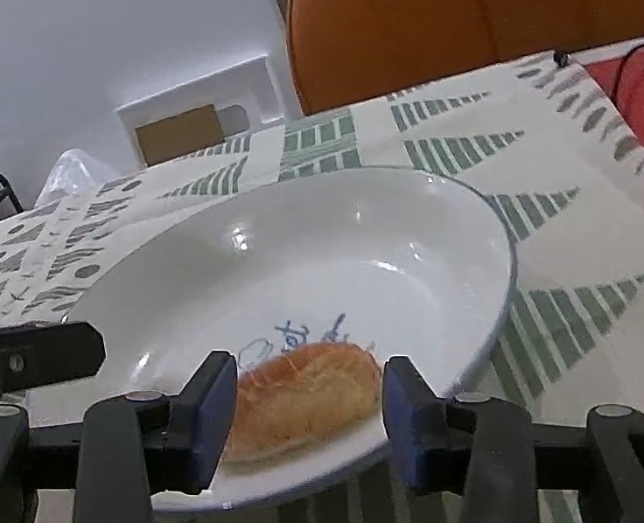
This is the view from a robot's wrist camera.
**Question:** Please tell me whether the spot at [121, 313] or the spot at [432, 44] is farther from the camera.
**Answer:** the spot at [432, 44]

**Question:** the depth at the spot at [47, 45]? Give it in m.
**Answer:** ~1.711 m

**Question:** Measure how far the spot at [370, 210] and the spot at [355, 406] are from each other. Give it in m.
**Answer:** ~0.114 m

**Question:** Let me know the depth of the spot at [355, 406]. Give it in m.
**Answer:** ~0.234 m

**Question:** How far back from the lens is the spot at [555, 10]? Give it in m.
**Answer:** ~0.718 m

**Question:** Taking 1.1 m as the threshold, is the spot at [261, 87] beyond it from the camera?
**Answer:** yes

**Question:** Find the depth of the spot at [370, 210]. Give it in m.
**Answer:** ~0.316 m

**Question:** If you stretched a string from the spot at [555, 10] straight to the spot at [47, 45], how long would it be? Give it in m.
**Answer:** ~1.507 m

